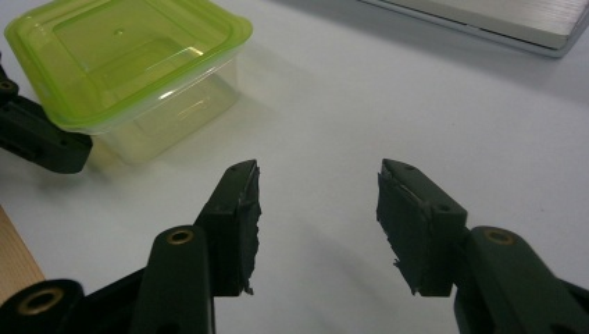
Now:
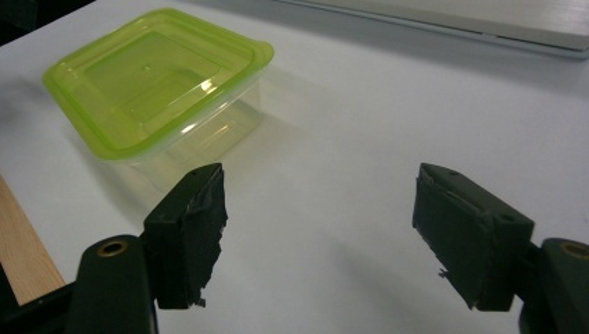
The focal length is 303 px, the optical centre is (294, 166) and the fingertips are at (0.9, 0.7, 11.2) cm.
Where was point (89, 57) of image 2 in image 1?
[59, 14]
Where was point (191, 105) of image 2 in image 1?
[163, 75]
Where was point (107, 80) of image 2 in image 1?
[77, 40]
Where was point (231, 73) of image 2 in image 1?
[207, 46]
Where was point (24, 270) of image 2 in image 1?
out of view
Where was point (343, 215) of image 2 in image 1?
[315, 200]
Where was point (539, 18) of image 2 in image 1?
[521, 14]
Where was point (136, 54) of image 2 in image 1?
[110, 17]
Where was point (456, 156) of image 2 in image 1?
[429, 145]
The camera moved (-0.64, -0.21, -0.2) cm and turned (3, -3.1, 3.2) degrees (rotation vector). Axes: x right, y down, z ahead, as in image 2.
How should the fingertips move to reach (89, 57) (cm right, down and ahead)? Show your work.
Same point in image 1: (59, 14)
Lens distortion: small
Without the rotation = (59, 14) rotated by (-3, 3.1, -3.2) degrees = (82, 51)
Parallax in x = 82 - 89 = -7 px, too small to triangulate
Depth by eye ≈ 22.4 cm
Right of the camera ≈ -15.3 cm
Down from the camera ≈ -8.1 cm
Offset = (right, down, depth) - fingertips = (-15.3, -8.1, 22.4) - (0.9, 0.7, 11.2) = (-16.2, -8.8, 11.2) cm
Would closing now pinch that exact spot? no
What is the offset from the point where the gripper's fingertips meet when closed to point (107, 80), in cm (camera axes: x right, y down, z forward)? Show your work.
Same point in image 1: (77, 40)
Lens distortion: small
Without the rotation = (77, 40) rotated by (-3, 3.1, -3.2) degrees = (99, 73)
Parallax in x = 99 - 107 = -8 px, too small to triangulate
Depth by eye ≈ 20.7 cm
Right of the camera ≈ -12.9 cm
Down from the camera ≈ -6.0 cm
Offset = (right, down, depth) - fingertips = (-12.9, -6.0, 20.7) - (0.9, 0.7, 11.2) = (-13.8, -6.7, 9.5) cm
Would closing now pinch that exact spot? no
